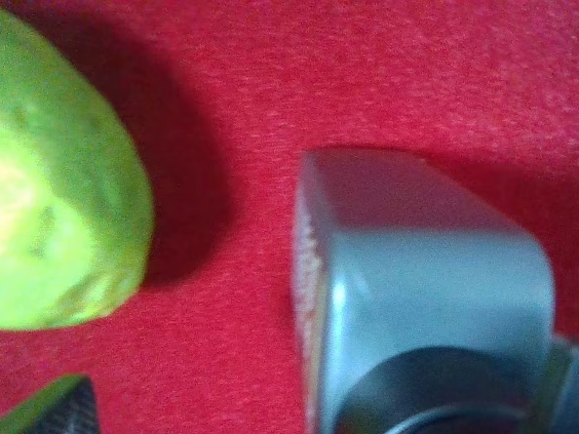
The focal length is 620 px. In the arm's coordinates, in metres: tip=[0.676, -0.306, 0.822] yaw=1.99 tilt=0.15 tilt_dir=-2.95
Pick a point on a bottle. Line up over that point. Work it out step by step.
Bottle: pixel (428, 287)
Where the gripper would land: (341, 402)
Offset right in the image: about 0.010 m
Offset up in the image: about 0.030 m
Image right, in the arm's axes = (cos(yaw), sin(yaw)) = (cos(1.99), sin(1.99)) = (-0.407, 0.913)
Image up, in the arm's axes = (-sin(yaw), cos(yaw)) = (-0.913, -0.407)
Move = offset right * image right + offset up * image up = 0.010 * (-0.407, 0.913) + 0.030 * (-0.913, -0.407) = (-0.031, -0.003) m
New position = tip + move = (0.676, -0.306) + (-0.031, -0.003) = (0.645, -0.309) m
Distance to move = sqrt((-0.031)^2 + (-0.003)^2) = 0.031 m
Lined up to begin with (within 0.02 m)? 0.031 >= 0.02, so no
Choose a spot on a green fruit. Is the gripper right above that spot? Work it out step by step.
Green fruit: pixel (59, 185)
Where the gripper would land: (341, 402)
Offset right in the image: about -0.057 m
Offset up in the image: about 0.039 m
Image right, in the arm's axes = (cos(yaw), sin(yaw)) = (cos(1.99), sin(1.99)) = (-0.407, 0.913)
Image up, in the arm's axes = (-sin(yaw), cos(yaw)) = (-0.913, -0.407)
Move = offset right * image right + offset up * image up = -0.057 * (-0.407, 0.913) + 0.039 * (-0.913, -0.407) = (-0.012, -0.068) m
New position = tip + move = (0.676, -0.306) + (-0.012, -0.068) = (0.664, -0.374) m
Distance to move = sqrt((-0.012)^2 + (-0.068)^2) = 0.069 m
Lined up (within 0.02 m)? 0.069 >= 0.02, so no
